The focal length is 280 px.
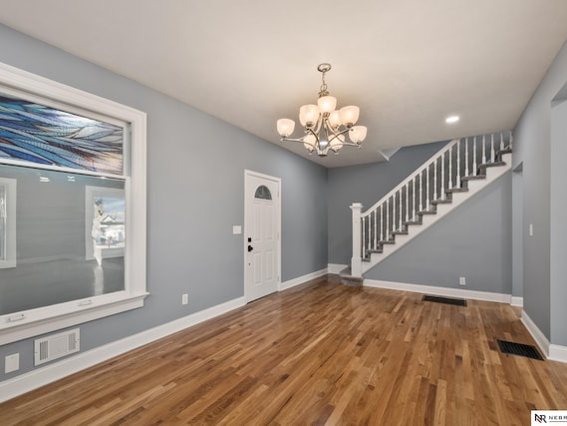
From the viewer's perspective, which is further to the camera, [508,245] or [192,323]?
[508,245]

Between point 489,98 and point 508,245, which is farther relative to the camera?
point 508,245

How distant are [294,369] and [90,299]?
1962 millimetres

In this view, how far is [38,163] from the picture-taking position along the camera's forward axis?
7.08 ft

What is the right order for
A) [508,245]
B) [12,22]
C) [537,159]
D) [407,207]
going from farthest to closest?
[407,207] → [508,245] → [537,159] → [12,22]

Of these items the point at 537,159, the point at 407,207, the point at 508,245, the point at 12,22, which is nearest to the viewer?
the point at 12,22

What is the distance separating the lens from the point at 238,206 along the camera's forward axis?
4.19 meters

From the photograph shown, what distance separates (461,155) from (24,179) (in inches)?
264

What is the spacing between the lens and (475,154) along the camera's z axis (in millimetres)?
5352

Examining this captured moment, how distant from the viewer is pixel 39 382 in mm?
2096

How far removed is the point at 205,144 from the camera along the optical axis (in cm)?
364

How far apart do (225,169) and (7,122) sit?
2.32 m

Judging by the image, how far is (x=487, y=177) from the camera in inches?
186

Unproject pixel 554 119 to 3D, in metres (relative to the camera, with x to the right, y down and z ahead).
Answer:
(2.50, -0.87, 2.68)

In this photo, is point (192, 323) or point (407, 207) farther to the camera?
point (407, 207)

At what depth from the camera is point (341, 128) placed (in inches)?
168

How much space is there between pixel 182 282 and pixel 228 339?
869 millimetres

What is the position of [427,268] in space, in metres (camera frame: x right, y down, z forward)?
(2.64, 1.03, 5.21)

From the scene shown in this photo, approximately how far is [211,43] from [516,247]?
512 centimetres

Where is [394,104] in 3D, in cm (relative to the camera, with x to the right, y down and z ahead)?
(136, -134, 347)

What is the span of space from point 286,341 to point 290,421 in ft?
3.95

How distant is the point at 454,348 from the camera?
9.56ft

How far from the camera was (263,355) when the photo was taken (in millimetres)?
2677
